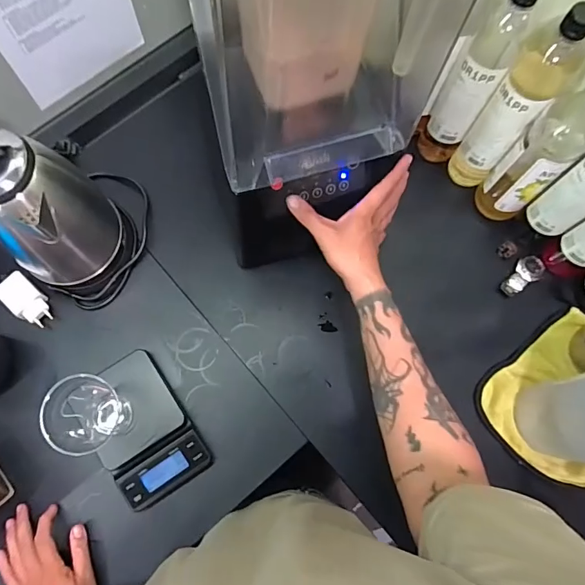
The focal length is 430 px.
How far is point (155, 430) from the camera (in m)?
0.590
